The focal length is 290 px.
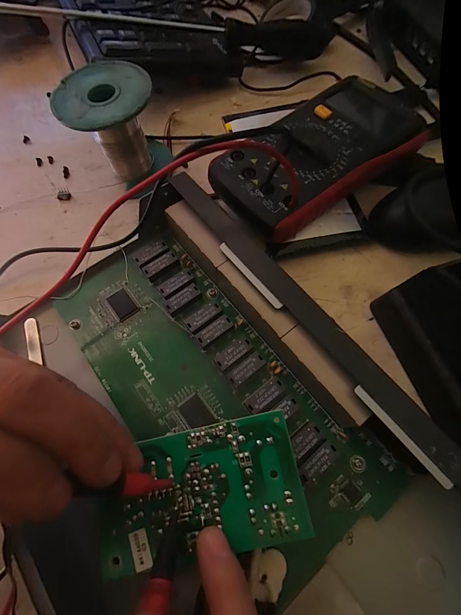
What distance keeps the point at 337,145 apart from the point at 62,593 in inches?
11.72

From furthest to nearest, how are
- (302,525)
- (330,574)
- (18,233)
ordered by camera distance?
1. (18,233)
2. (330,574)
3. (302,525)

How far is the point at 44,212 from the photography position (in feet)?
0.785

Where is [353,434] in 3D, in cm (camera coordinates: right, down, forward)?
(7.1, 7.3, 16.5)

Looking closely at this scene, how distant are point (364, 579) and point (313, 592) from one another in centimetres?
2.7

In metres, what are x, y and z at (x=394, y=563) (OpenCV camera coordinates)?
(0.085, 0.134, 0.150)

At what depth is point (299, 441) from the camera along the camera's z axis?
157mm

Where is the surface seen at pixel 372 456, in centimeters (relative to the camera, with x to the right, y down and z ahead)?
(8.0, 8.4, 16.1)

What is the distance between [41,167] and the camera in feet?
0.850

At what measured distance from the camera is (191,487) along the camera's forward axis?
0.131m

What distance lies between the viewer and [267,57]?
317 mm

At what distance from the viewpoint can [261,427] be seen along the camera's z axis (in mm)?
135

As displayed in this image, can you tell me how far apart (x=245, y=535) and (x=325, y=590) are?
6.4 centimetres

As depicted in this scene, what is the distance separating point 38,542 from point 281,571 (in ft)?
0.371

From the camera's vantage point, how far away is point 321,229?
0.709ft

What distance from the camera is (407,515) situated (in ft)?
0.511

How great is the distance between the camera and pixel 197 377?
0.178 metres

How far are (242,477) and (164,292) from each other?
0.388 ft

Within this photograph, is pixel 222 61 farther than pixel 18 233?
Yes

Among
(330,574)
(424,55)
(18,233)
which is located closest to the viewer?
(330,574)

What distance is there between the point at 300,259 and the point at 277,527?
0.166 meters

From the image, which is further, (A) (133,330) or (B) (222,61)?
(B) (222,61)

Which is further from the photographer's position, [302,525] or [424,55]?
[424,55]
